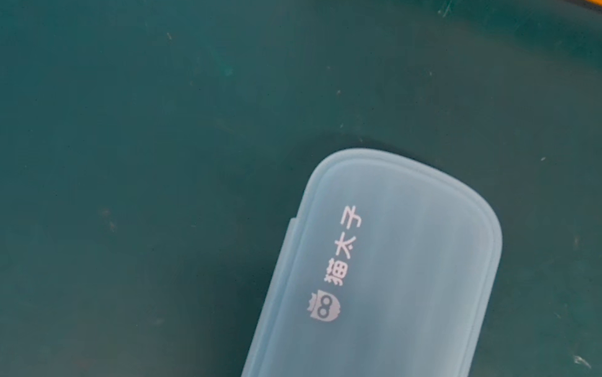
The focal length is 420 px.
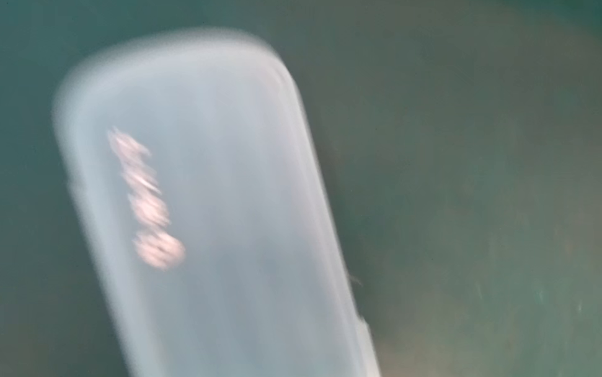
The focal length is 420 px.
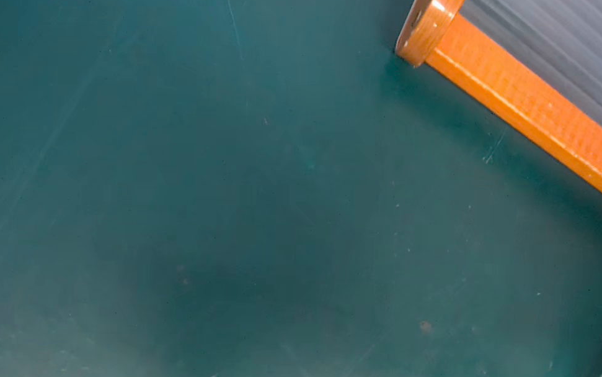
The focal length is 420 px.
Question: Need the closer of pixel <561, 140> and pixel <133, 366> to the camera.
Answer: pixel <133, 366>

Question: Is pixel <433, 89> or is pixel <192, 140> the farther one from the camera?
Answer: pixel <433, 89>

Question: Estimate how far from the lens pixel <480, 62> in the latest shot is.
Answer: 7 in

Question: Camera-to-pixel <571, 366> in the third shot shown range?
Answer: 7 in

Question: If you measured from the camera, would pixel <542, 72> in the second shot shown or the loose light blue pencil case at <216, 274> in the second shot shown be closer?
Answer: the loose light blue pencil case at <216, 274> in the second shot shown

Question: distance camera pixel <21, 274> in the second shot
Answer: 6 in

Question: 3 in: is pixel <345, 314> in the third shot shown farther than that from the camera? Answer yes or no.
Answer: yes

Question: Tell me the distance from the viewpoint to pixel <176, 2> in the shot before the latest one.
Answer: 6 in

